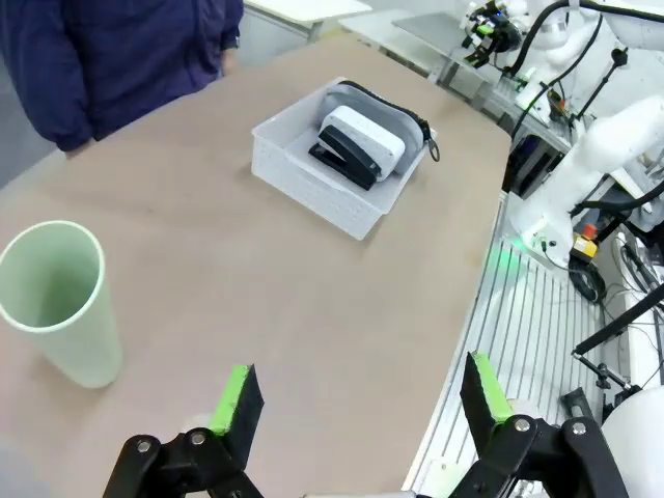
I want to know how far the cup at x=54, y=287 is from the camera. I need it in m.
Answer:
It's 0.260 meters away.
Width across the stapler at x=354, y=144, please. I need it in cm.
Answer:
Somewhere near 13.7 centimeters.
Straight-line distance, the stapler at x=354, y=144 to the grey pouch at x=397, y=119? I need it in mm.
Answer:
Straight line: 91 millimeters.
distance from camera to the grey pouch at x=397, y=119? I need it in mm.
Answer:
The camera is 596 millimeters from the grey pouch at x=397, y=119.
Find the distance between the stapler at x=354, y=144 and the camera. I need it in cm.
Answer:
It's roughly 58.4 centimeters from the lens.
